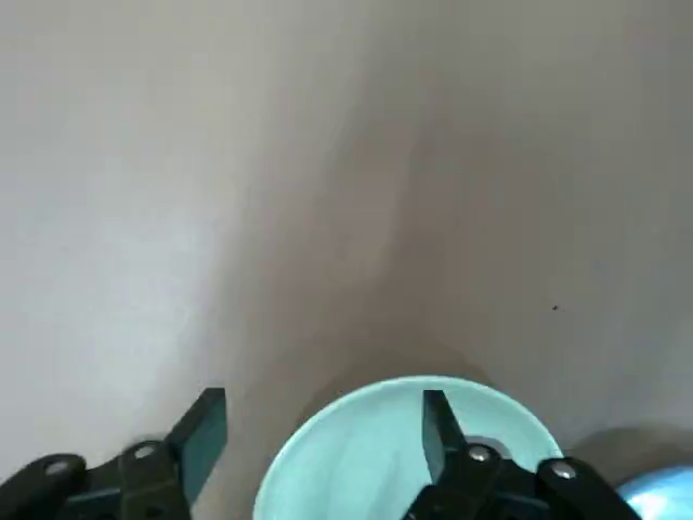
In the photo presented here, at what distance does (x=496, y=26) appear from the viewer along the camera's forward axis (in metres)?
0.25

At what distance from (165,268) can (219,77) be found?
117mm

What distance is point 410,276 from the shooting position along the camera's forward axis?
267mm

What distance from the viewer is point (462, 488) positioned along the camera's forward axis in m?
0.09

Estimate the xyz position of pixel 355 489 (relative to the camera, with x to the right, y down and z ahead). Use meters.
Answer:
(0.005, 0.148, 0.277)

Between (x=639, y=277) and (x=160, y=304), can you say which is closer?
(x=160, y=304)

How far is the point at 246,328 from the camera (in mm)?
263

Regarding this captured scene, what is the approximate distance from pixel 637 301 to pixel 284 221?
0.24 m

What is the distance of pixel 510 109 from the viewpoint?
25.8 cm

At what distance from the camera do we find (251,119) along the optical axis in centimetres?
24.6

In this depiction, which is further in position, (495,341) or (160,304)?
(495,341)

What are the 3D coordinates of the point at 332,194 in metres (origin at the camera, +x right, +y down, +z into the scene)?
(-0.009, -0.043, 0.256)

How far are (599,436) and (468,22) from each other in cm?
28.9

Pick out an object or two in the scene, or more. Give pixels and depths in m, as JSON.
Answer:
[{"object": "green plate", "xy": [357, 460], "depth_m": 0.274}]

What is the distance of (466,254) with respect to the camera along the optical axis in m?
0.27

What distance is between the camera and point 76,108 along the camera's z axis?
0.24 meters

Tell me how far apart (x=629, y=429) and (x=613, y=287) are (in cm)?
10.4
